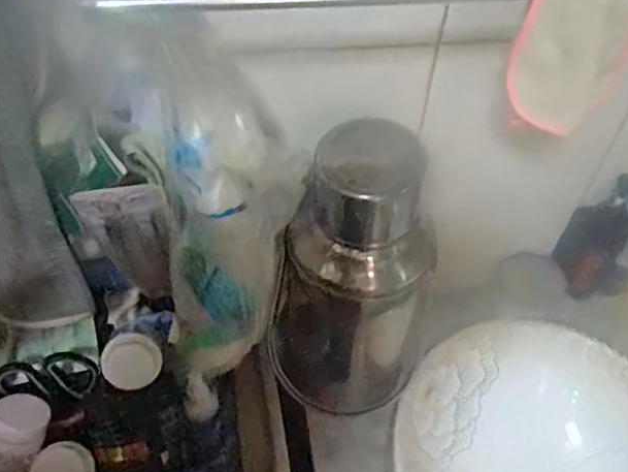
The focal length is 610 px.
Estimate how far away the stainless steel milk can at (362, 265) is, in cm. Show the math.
Edges: (381, 118), (333, 415)
True size ≈ 31.8 cm
Size in the image = √((381 - 333)² + (415 - 118)²) = 301 px
Distance from the camera = focal length · true size / size in the image = 610 · 31.8 / 301 = 64.4 cm
